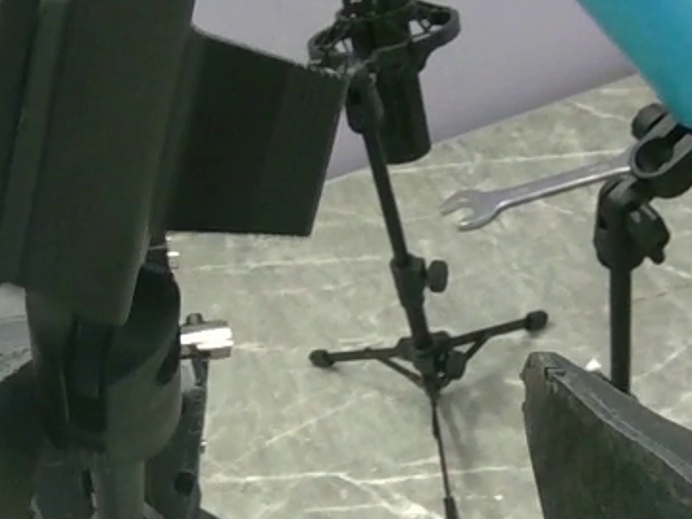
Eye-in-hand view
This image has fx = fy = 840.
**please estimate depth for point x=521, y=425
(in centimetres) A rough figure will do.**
Around 64 centimetres.

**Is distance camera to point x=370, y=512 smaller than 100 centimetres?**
Yes.

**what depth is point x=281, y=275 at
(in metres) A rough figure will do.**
Around 0.81 metres.

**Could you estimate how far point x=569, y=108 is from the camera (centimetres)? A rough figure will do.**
Around 89 centimetres.

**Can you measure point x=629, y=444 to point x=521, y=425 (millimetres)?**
Around 556 millimetres.

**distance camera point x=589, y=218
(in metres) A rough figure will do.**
Around 0.77 metres.

